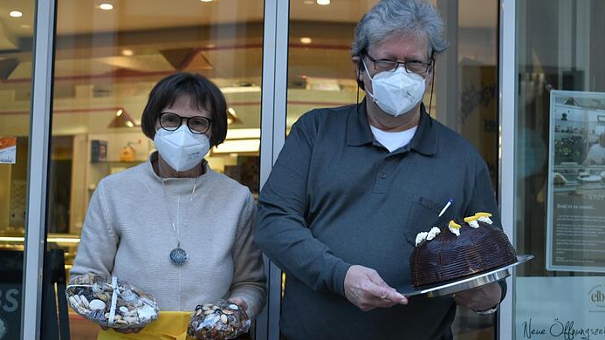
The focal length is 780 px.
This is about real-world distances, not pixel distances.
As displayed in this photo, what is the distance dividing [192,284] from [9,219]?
4.78 feet

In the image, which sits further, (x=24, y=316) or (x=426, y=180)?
(x=24, y=316)

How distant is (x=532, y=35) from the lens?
120 inches

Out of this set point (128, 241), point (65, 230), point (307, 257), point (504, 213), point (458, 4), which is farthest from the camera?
point (65, 230)

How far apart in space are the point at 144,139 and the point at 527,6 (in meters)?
3.72

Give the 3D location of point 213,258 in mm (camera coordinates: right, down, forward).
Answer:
(-261, 260, 2270)

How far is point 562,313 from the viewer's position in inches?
117

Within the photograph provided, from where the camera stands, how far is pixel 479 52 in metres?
3.40

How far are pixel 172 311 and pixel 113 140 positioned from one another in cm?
434

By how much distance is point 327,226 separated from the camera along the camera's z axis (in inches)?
80.9

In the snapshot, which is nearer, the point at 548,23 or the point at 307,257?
the point at 307,257

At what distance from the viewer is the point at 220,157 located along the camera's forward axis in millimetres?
4008

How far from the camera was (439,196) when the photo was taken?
2051 millimetres

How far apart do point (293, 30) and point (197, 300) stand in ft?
4.96

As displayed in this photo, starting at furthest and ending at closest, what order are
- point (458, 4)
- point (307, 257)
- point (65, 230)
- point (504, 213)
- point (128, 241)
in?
point (65, 230), point (458, 4), point (504, 213), point (128, 241), point (307, 257)

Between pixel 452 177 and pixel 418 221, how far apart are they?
16cm

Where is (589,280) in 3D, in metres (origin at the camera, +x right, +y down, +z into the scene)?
(1.11, 0.43, 2.98)

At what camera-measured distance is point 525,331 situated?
117 inches

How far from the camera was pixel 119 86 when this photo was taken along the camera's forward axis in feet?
20.8

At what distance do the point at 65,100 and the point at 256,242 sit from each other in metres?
4.37

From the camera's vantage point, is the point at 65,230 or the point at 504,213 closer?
the point at 504,213

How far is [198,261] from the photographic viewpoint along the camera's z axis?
7.38 ft

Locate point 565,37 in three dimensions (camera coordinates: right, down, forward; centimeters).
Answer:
(105, -53, 309)
